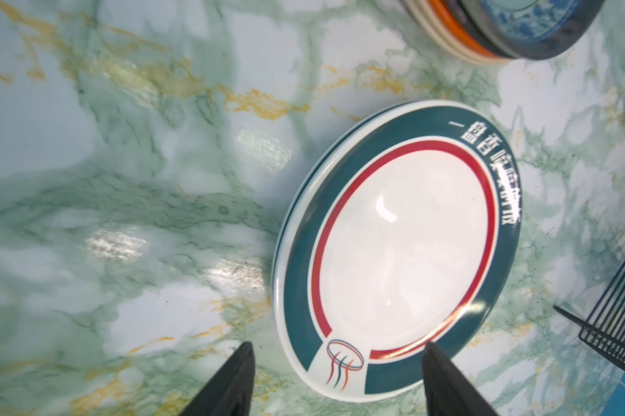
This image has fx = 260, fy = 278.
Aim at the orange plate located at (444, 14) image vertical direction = up
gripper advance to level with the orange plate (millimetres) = 70
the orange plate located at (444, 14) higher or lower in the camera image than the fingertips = higher
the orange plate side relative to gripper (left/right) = right
